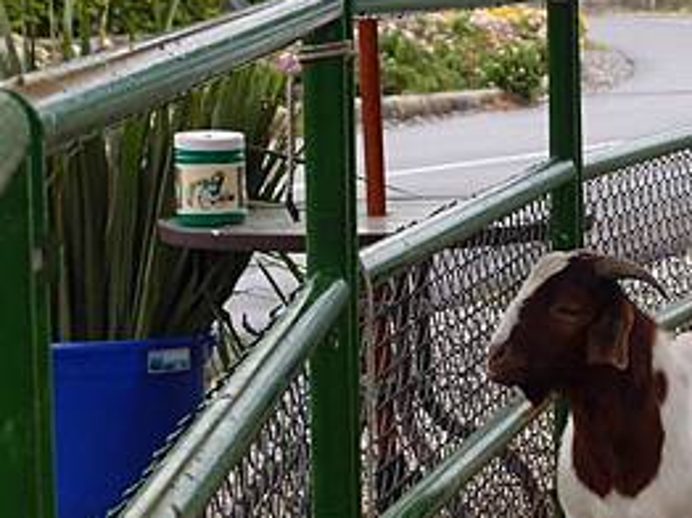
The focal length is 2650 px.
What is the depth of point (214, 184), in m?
5.402
